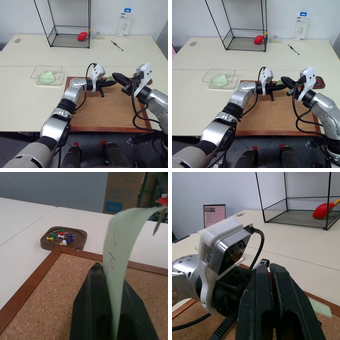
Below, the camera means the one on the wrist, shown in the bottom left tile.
1. Depth to the dark brown tray at (x=81, y=237), please.
Looks like 0.321 metres.
2. Depth to the spot at (x=47, y=268), please.
Looks like 0.217 metres.
3. Depth to the spot at (x=114, y=235), please.
Looks like 0.079 metres.
4. Depth to the spot at (x=32, y=220), please.
Looks like 0.408 metres.
5. Depth to the spot at (x=45, y=328), please.
Looks like 0.144 metres.
6. Depth to the spot at (x=30, y=251), please.
Looks like 0.282 metres.
